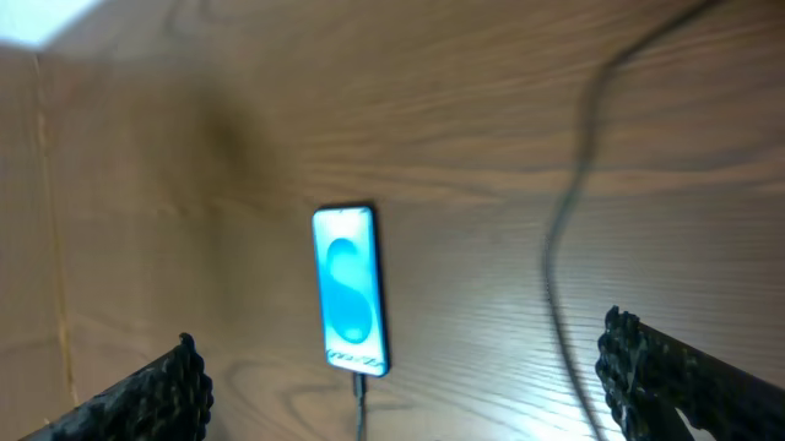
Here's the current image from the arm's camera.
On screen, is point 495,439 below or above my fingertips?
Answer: below
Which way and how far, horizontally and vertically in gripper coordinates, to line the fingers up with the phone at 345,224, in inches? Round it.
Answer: 2 to the left, 3 down
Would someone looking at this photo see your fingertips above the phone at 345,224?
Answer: no
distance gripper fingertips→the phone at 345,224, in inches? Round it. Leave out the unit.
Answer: 11
